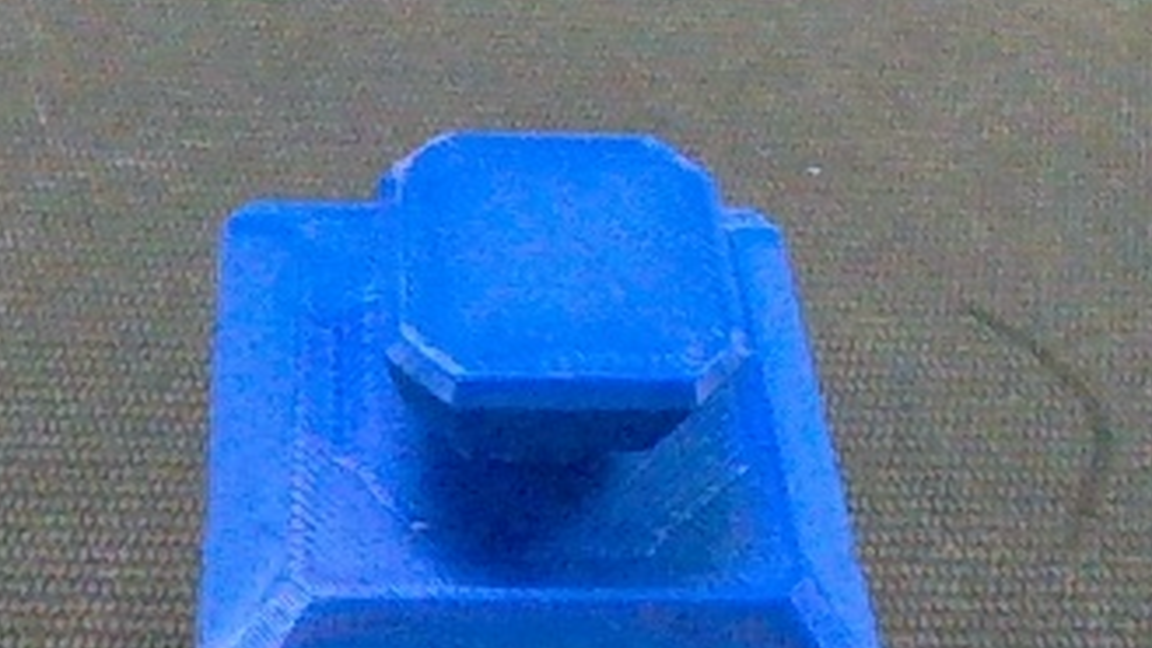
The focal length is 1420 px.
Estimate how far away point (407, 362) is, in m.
0.083
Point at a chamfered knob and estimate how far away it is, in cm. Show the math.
Location: (530, 593)
Opposite edges: (204, 558), (856, 558)
Apparent size = 856 - 204 = 652 px
Physical size ≈ 4.3 cm
Depth = focal length * physical size / apparent size = 1420 * 4.3 / 652 = 9.4 cm
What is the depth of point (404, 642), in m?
0.089
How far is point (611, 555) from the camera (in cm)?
9.2
